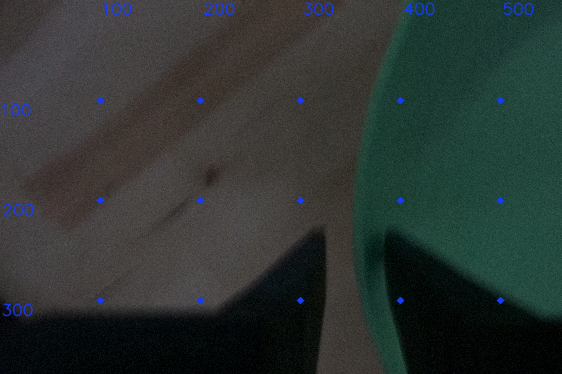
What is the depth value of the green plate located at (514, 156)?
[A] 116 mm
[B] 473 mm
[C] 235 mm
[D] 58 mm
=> A
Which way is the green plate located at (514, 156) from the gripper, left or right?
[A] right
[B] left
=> A
